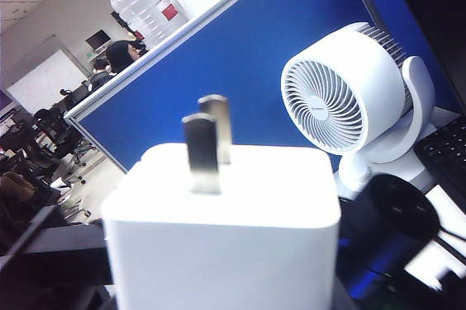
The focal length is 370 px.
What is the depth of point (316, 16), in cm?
72.1
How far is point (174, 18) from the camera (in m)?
1.761
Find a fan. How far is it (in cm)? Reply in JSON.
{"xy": [359, 97], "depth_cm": 53.9}
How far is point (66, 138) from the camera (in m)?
4.866
